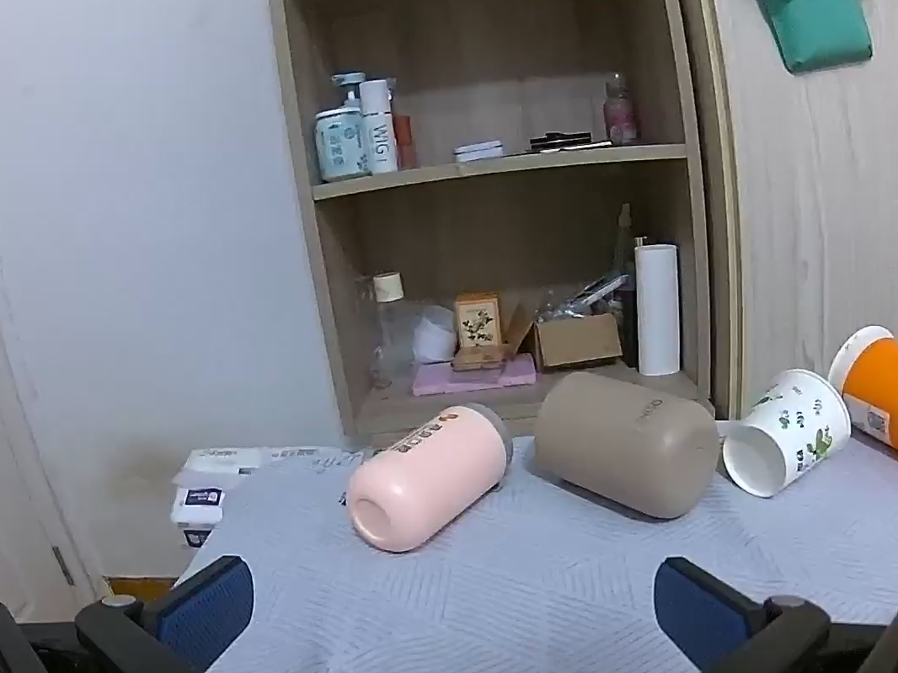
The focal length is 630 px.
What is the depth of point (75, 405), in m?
1.244
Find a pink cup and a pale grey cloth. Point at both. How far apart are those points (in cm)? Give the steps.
Pink cup: at (431, 475), depth ≈ 38.0 cm
Pale grey cloth: at (515, 623), depth ≈ 31.0 cm
Offset across the image ≈ 8.4 cm
Depth offset = 38.0 - 31.0 = 7.0 cm
Straight-line distance = √(offset across the image² + depth offset²) = √(8.4² + 7.0²) = 10.9 cm
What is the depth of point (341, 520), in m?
0.431
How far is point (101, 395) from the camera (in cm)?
123.4
